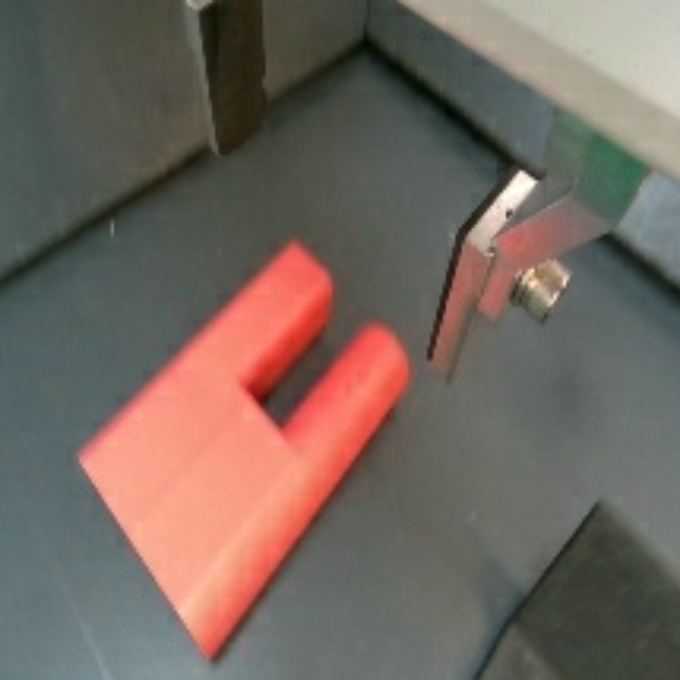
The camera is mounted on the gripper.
Is the point at (134, 678) or is the point at (488, 150) the farther one from the camera?

The point at (488, 150).

Looking at this photo, would you say the point at (172, 61) is nearer to the camera than the point at (362, 99)? True or false?

True.

what depth is the point at (55, 159) at

Approximately 205 millimetres.

Using depth, how far is the point at (134, 678) from the point at (362, 99)?

Approximately 241 millimetres.

Tell me the distance from the viewpoint to the point at (396, 558).

Approximately 175 millimetres.

Please determine how far apart the point at (419, 178) and the point at (172, 61) are.

Approximately 132 millimetres.

